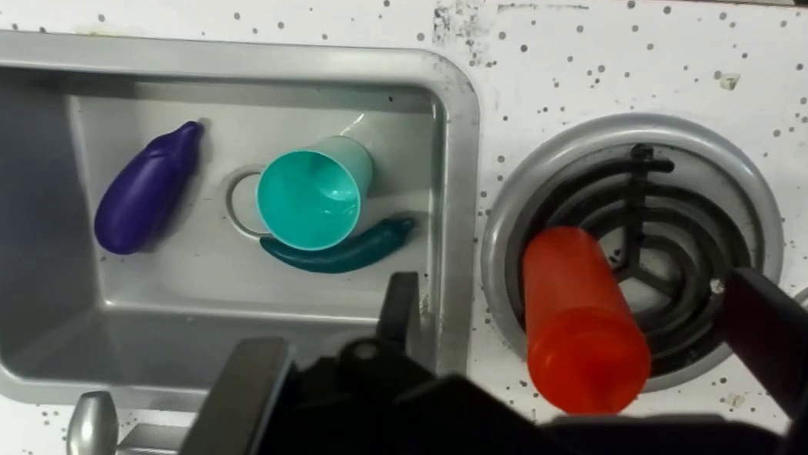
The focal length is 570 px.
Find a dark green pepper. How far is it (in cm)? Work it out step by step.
Location: (362, 250)
Edges: (276, 258), (406, 239)
Size in the image = √((406 − 276)² + (258 − 239)²) = 131 px
True size ≈ 7.7 cm
Depth = focal length × true size / size in the image = 570 × 7.7 / 131 = 33.5 cm
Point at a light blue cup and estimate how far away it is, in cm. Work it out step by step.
Location: (314, 182)
Edges: (300, 149), (337, 242)
Size in the image = √((337 − 300)² + (242 − 149)²) = 100 px
True size ≈ 4.7 cm
Depth = focal length × true size / size in the image = 570 × 4.7 / 100 = 26.8 cm
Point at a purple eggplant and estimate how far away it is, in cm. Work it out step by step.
Location: (143, 194)
Edges: (111, 252), (181, 126)
Size in the image = √((181 − 111)² + (252 − 126)²) = 144 px
True size ≈ 8.1 cm
Depth = focal length × true size / size in the image = 570 × 8.1 / 144 = 32.1 cm
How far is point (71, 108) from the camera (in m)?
0.32
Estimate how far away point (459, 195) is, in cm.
25.4
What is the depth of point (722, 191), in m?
0.24
